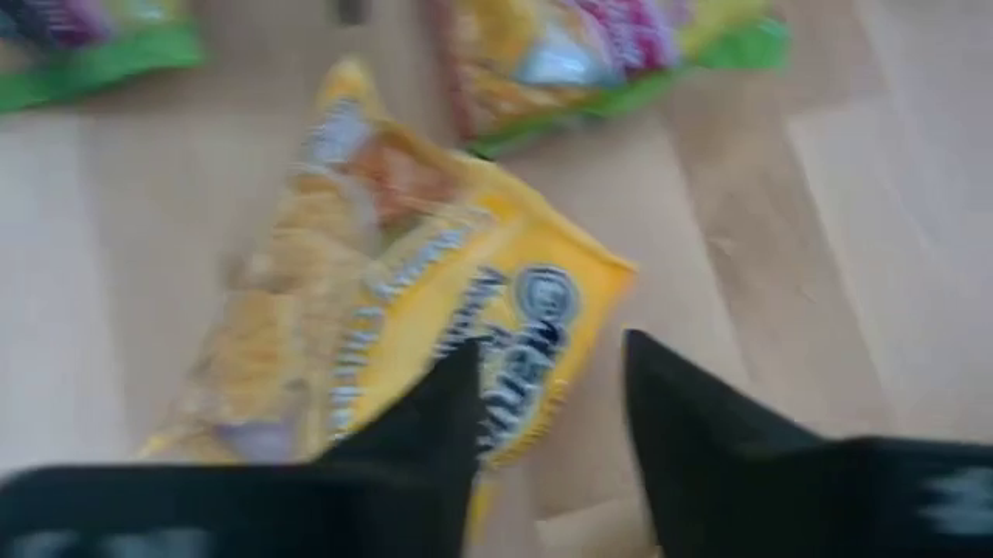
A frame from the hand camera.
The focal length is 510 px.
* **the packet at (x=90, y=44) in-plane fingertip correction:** left 16 centimetres, then up 7 centimetres
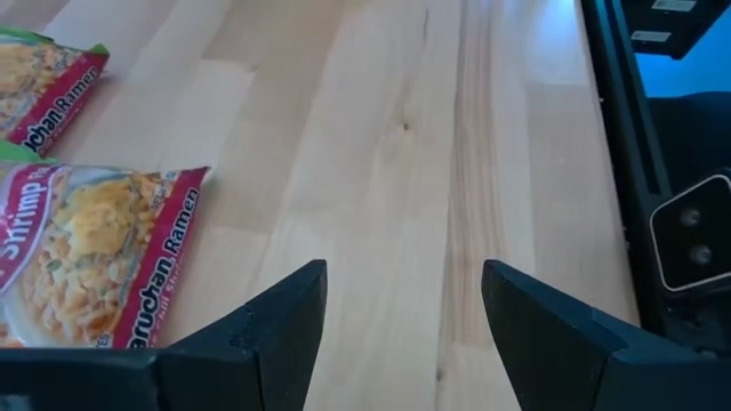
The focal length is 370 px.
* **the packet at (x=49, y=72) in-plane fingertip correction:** left 21 centimetres, then up 6 centimetres
